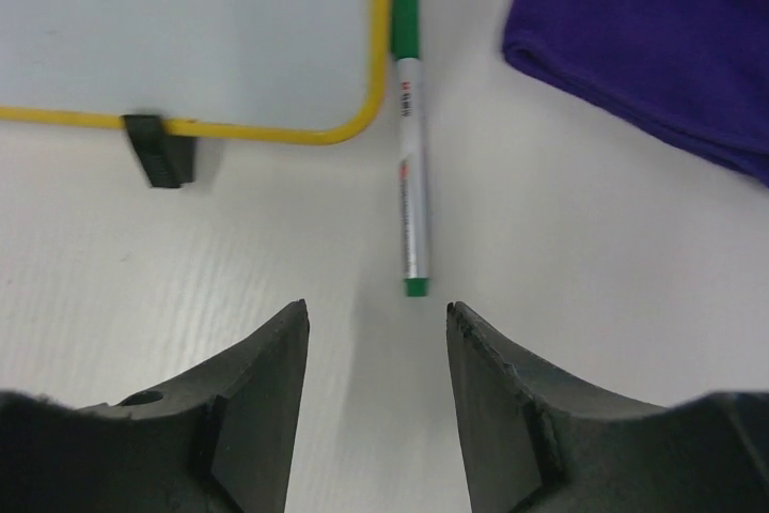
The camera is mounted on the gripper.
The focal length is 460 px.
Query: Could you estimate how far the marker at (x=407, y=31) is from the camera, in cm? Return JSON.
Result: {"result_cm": 19.6}
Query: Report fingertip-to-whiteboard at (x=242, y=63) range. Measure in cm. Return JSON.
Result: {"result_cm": 9.1}
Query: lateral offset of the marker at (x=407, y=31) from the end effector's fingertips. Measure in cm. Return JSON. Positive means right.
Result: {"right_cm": 1.3}
